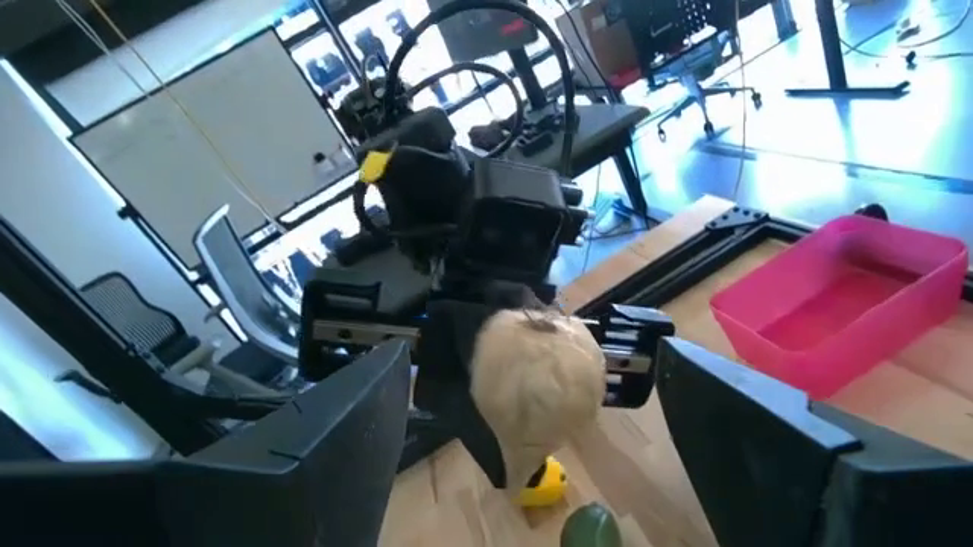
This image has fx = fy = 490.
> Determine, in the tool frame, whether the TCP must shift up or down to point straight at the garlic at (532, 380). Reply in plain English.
To aim directly at the garlic at (532, 380), the end effector must shift, in its own frame, down.
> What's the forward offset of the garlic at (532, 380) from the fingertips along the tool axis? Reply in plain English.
Only counting the approach direction, the garlic at (532, 380) is forward of the fingertip plane by 0.040m.
